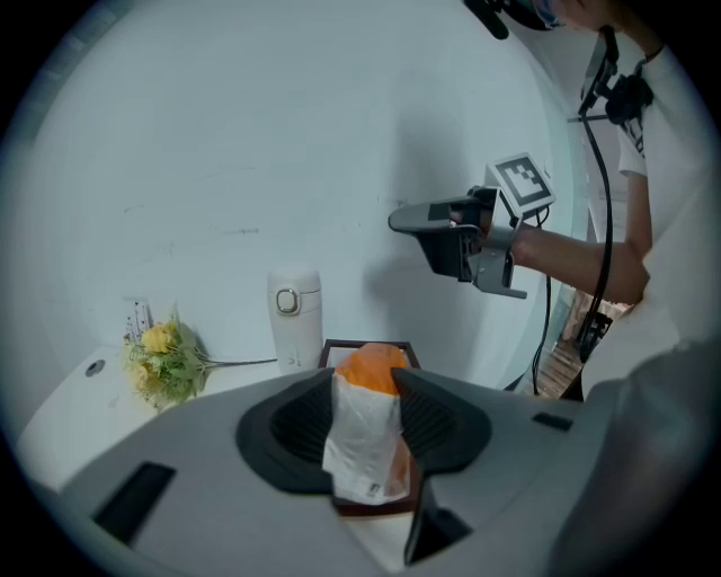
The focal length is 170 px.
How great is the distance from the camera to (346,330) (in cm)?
33.6

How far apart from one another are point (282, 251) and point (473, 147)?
0.50m

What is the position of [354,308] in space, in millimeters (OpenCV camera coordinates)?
(-13, 41, 328)

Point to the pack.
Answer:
(366, 434)

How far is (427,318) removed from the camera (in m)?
0.39

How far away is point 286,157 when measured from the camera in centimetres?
22.0

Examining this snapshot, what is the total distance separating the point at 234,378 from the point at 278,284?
0.26 metres

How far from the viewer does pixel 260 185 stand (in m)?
0.22

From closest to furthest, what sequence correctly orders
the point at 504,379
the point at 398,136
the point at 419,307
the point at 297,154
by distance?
the point at 297,154
the point at 398,136
the point at 419,307
the point at 504,379

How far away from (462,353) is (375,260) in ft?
1.38

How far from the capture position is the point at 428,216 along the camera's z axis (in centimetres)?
17.6

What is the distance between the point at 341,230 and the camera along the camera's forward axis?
28.2cm

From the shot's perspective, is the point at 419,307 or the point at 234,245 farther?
the point at 419,307

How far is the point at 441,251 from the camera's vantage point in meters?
0.22

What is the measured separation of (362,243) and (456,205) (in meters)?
0.17

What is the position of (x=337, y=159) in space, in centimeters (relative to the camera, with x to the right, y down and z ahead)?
(-3.9, -21.3, 24.4)

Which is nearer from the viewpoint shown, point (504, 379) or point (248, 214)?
point (248, 214)

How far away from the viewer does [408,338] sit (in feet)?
1.28
